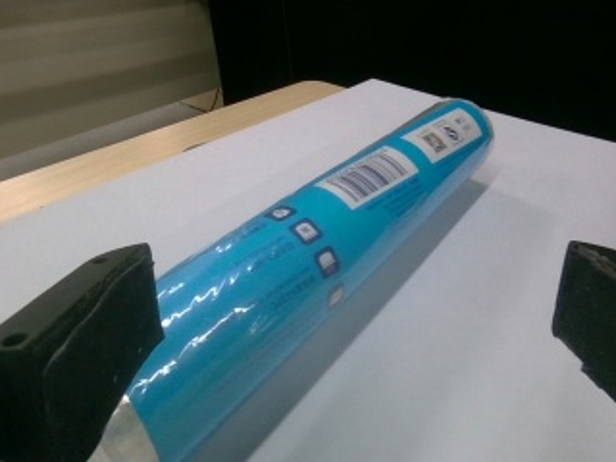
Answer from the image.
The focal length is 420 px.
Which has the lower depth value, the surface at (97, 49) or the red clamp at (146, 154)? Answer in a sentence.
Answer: I can't find the red clamp in this picture.
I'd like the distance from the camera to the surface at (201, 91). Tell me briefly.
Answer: Maybe 1.73 metres.
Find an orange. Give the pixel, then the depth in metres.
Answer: This photo doesn't show any orange.
